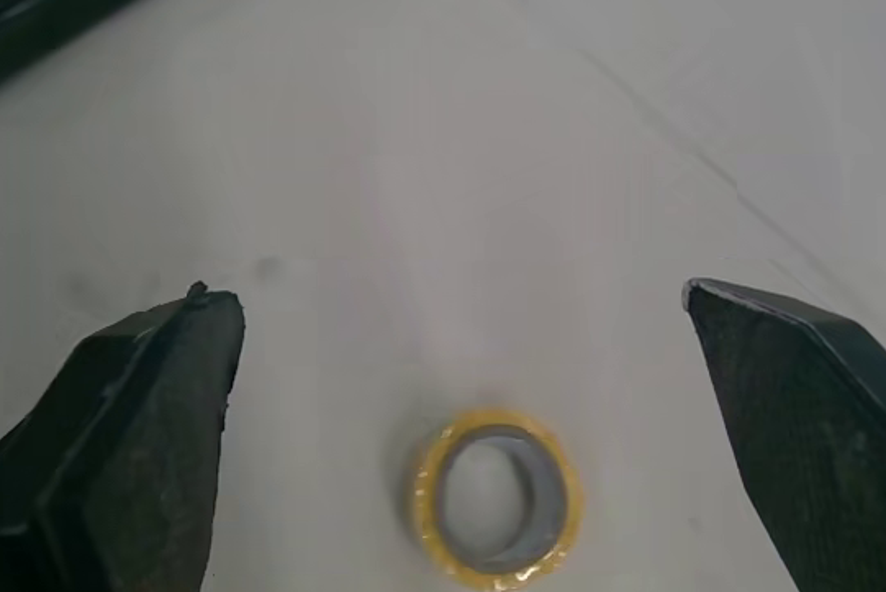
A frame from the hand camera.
Q1. Judging by the image, how wide do you think the yellow tape roll is (meters)?
A1. 0.046

Q2. depth of the yellow tape roll
In meters, please.
A2. 0.177

